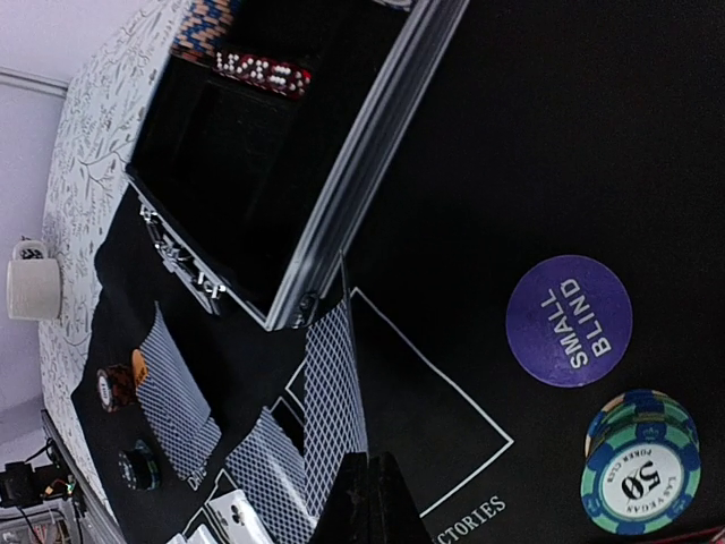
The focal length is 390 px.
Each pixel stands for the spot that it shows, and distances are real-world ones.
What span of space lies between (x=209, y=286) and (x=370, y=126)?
0.12 m

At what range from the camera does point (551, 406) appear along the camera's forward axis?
0.408 ft

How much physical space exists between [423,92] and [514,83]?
0.130 feet

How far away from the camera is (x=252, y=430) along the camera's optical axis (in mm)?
208

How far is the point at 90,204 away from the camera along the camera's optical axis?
0.39 meters

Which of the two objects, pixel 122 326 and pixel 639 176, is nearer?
pixel 639 176

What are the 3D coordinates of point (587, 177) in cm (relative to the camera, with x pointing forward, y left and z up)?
(12.0, -7.9, 3.3)

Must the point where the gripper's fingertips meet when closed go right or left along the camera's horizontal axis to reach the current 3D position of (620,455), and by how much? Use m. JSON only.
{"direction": "right", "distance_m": 0.075}

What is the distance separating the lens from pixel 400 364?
6.26 inches

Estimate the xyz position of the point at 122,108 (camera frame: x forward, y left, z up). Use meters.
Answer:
(0.352, 0.274, 0.183)

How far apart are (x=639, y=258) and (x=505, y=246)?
0.05m

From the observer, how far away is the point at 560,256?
0.408 feet

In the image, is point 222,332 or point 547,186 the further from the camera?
point 222,332

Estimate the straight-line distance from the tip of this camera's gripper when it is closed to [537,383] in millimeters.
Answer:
72

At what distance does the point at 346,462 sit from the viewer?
0.09 meters

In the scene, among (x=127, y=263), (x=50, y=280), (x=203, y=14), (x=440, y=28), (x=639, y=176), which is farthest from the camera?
(x=50, y=280)

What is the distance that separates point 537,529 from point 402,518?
104mm

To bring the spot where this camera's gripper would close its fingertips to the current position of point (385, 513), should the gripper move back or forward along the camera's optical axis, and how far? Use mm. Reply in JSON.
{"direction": "back", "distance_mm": 29}

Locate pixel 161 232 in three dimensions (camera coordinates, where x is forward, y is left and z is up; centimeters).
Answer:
(24.5, 14.3, 2.6)

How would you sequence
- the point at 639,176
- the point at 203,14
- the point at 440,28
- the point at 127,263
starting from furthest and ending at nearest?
the point at 127,263, the point at 203,14, the point at 440,28, the point at 639,176

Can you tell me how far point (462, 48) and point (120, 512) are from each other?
514 mm

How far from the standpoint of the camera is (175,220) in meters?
0.20

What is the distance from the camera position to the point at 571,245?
0.12 meters

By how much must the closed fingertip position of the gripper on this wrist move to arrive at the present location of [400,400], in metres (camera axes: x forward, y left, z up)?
(0.065, -0.014, -0.003)

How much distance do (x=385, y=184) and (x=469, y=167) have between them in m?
0.04

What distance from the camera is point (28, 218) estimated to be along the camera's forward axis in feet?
1.97

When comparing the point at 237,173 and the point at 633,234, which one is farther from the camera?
the point at 237,173
